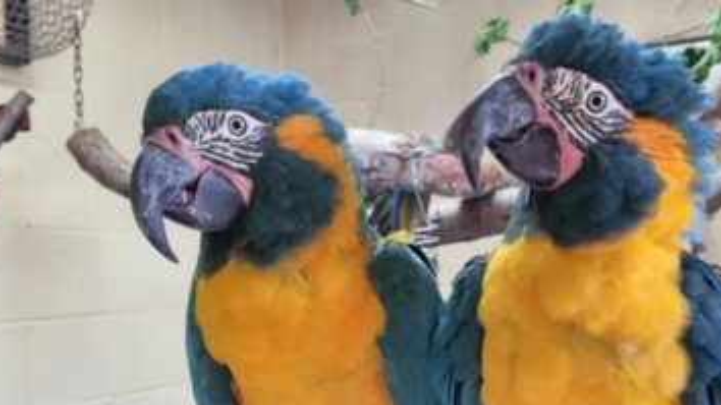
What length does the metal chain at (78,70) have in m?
0.14

